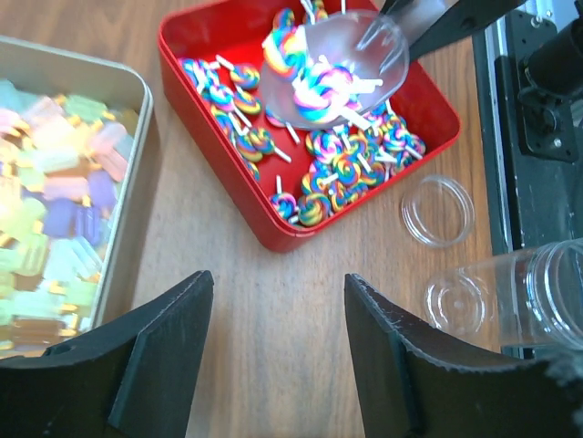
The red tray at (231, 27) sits 243 millimetres from the gripper's fingertips.
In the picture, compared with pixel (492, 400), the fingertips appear higher.
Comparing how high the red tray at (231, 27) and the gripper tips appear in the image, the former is higher.
